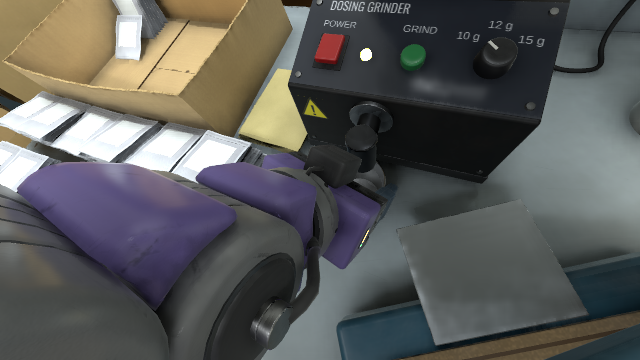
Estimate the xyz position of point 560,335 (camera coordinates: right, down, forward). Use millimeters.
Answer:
(177, 114, 185)

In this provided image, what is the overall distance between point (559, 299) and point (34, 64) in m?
0.809

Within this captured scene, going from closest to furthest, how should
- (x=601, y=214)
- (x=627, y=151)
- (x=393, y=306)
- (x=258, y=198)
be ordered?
(x=258, y=198) → (x=393, y=306) → (x=601, y=214) → (x=627, y=151)

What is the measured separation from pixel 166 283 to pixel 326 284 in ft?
0.842

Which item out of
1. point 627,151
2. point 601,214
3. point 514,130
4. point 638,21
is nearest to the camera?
point 514,130

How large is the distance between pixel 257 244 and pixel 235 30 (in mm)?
367

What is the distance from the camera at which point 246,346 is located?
8.7cm

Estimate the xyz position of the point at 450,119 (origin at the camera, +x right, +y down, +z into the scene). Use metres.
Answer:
(0.117, -0.054, 0.225)

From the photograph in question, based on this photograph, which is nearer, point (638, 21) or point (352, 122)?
point (352, 122)

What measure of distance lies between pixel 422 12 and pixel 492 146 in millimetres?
141

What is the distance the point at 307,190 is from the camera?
0.129m

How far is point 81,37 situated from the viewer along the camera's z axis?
0.507 metres

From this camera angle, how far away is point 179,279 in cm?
7.0

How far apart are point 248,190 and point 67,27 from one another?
2.146ft

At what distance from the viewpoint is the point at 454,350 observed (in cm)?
19.3

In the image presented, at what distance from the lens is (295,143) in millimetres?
369

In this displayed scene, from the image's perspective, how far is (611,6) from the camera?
1.103 ft

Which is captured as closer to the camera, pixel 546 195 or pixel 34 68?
pixel 546 195

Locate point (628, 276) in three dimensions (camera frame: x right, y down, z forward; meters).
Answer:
(0.239, 0.075, 0.195)

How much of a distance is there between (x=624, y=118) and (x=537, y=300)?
289 millimetres

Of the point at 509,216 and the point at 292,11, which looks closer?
the point at 509,216

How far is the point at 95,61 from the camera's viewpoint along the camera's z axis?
0.539 meters

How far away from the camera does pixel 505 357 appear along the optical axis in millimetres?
186
